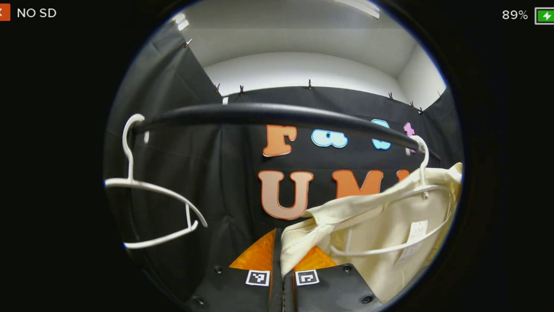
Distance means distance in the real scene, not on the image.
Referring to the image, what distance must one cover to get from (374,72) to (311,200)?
2070 mm

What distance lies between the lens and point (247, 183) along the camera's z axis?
2.958 ft

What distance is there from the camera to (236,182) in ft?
3.026

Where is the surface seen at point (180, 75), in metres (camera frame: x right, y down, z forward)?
(-0.515, -0.492, 0.558)

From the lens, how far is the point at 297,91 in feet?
3.039

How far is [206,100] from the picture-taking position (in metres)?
0.863

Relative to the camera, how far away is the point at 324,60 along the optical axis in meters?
1.457

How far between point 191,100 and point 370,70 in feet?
6.949

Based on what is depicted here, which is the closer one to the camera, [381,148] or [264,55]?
[381,148]

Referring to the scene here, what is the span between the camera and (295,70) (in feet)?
4.598

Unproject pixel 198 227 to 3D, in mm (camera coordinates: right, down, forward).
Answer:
(-461, 463, 690)

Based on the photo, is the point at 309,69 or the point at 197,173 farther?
the point at 309,69

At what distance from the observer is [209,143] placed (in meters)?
0.932

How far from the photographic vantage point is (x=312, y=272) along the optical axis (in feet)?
0.200

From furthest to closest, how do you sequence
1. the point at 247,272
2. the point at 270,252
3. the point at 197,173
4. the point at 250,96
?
1. the point at 250,96
2. the point at 197,173
3. the point at 270,252
4. the point at 247,272

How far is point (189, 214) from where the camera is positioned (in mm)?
634

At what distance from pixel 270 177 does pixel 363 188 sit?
51.5cm

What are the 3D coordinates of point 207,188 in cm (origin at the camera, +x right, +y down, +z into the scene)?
(-43.7, 22.8, 84.3)

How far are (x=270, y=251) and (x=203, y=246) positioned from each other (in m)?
0.896

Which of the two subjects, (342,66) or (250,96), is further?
(342,66)

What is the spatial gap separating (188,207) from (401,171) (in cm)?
124.1

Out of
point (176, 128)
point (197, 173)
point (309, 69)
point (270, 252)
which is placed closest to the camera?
point (270, 252)

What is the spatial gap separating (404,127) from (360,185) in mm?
607
